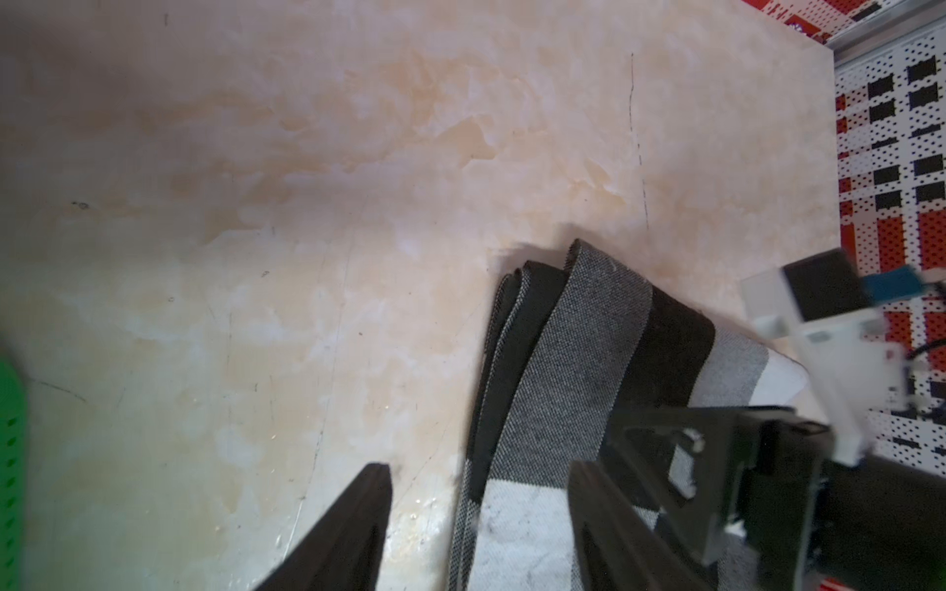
1. remaining gripper advance to the cloth at column 599, row 345?
(a) 7.2 cm
(b) 13.4 cm
(b)
2. Tell me the sideways offset of the cloth at column 599, row 345 relative to the end effector.
(a) right by 8.9 cm
(b) left by 8.9 cm
(a)
